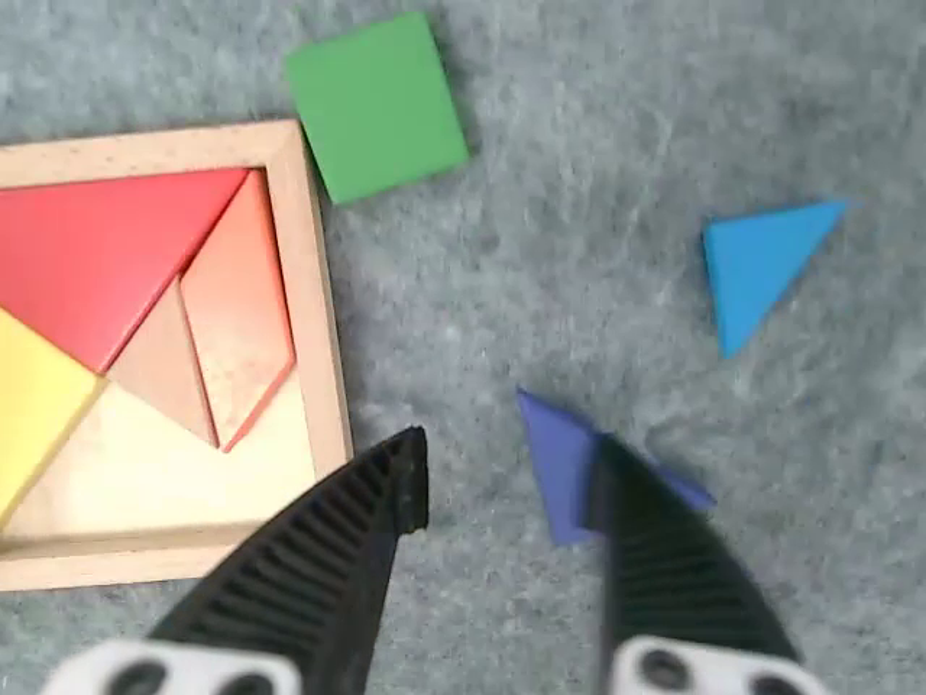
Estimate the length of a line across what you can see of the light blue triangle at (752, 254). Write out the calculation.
Actual span ≈ 2.7 cm
Endpoints: (711, 222), (790, 285)
Span in the image = sqrt((790 - 711)^2 + (285 - 222)^2) = 101 px
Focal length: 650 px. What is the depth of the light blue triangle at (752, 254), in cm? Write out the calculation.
Depth = focal length * actual span / span in the image = 650 * 2.7 / 101 = 17.4 cm
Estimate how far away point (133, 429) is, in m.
0.19
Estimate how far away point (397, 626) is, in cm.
20.3
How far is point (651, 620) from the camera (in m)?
0.08
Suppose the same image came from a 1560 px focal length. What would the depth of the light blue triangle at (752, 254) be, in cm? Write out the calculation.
Depth = focal length * actual span / span in the image = 1560 * 2.7 / 101 = 41.7 cm
